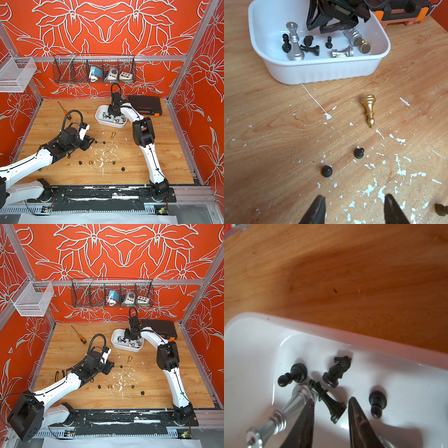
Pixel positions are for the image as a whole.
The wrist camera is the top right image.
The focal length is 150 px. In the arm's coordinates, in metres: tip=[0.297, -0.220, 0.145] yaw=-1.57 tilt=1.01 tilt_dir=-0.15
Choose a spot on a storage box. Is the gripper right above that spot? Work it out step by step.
Storage box: at (323, 72)
Going straight down, the gripper lands at: (332, 205)
Error right in the image: about -0.034 m
Error up in the image: about 0.195 m
Image right, in the arm's axes = (cos(yaw), sin(yaw)) = (cos(-1.57), sin(-1.57)) = (0.001, -1.000)
Image up, in the arm's axes = (-sin(yaw), cos(yaw)) = (1.000, 0.001)
Move = error right * image right + error up * image up = -0.034 * (0.001, -1.000) + 0.195 * (1.000, 0.001) = (0.195, 0.034) m
Goal = tip + move = (0.297, -0.220) + (0.195, 0.034) = (0.492, -0.186) m
Distance to move = sqrt(0.195^2 + 0.034^2) = 0.198 m
Lined up (within 0.02 m)? 0.198 >= 0.02, so no
